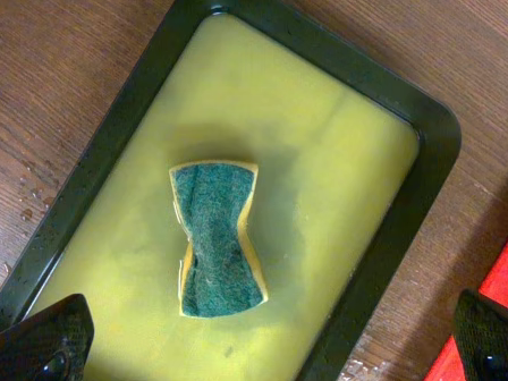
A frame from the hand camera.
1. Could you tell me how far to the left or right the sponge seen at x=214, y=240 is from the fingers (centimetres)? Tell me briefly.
Probably 3.4 cm left.
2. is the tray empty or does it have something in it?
Not empty, it has liquid and a sponge in it
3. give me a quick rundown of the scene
A dark rectangular tray holding yellowish-green liquid sits on a brown wood-grain surface, with a green and yellow sponge in the middle of it. Black gripper fingers show at the lower left and lower right corners. Part of a red object is visible at the right edge, and there are some droplets on the surface.
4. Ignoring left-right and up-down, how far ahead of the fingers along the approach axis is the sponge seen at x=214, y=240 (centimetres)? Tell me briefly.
Around 10.6 cm to go.
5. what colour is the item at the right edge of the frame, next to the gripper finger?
Bright red
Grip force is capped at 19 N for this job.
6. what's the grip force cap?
19 N
